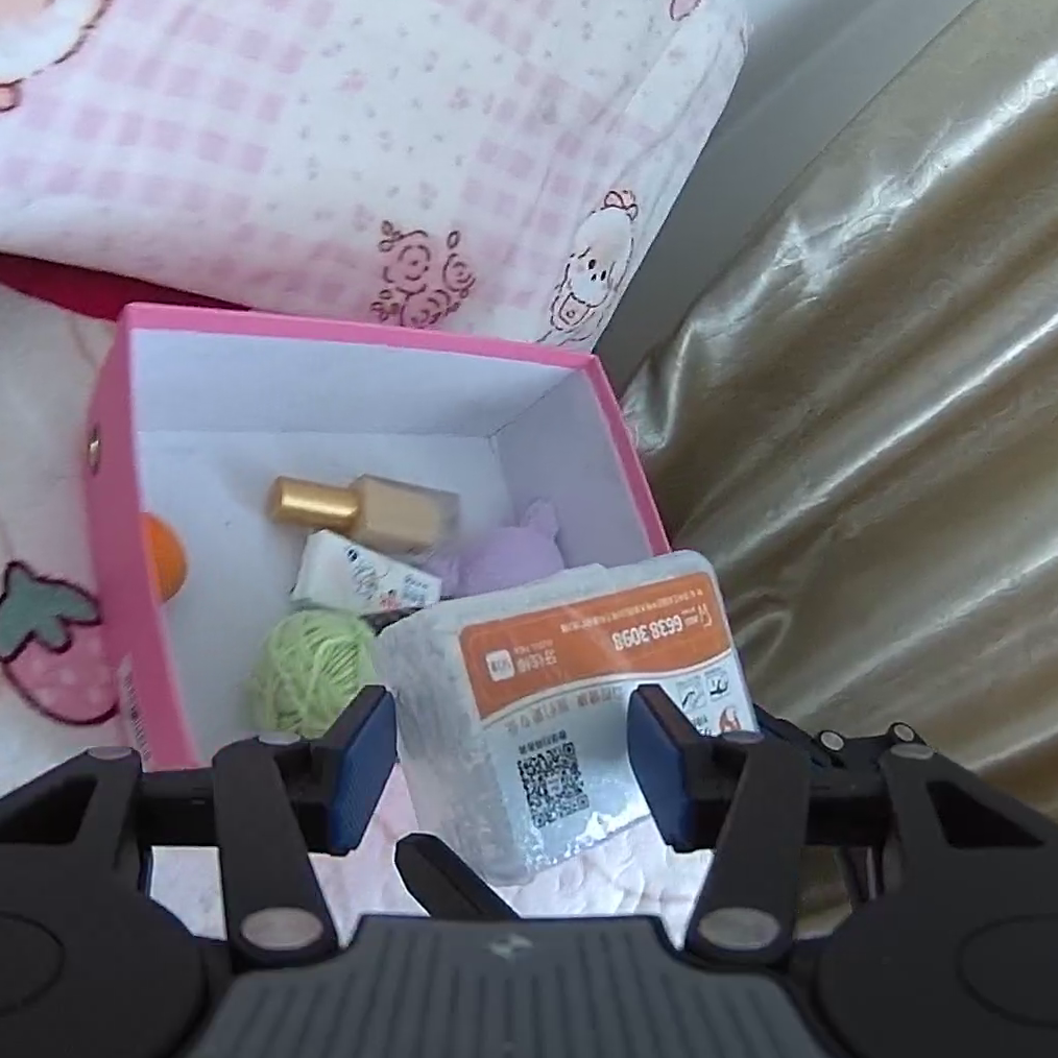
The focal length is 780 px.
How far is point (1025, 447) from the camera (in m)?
0.626
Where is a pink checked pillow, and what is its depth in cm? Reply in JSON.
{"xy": [249, 88], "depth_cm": 33.8}
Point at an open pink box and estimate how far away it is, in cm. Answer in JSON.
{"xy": [385, 354], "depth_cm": 39.4}
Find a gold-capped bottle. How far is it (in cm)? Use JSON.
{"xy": [364, 505], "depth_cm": 41.8}
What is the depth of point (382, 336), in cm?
37.6
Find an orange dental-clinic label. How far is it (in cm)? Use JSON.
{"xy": [586, 644], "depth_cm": 15.6}
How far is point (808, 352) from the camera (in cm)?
78.0
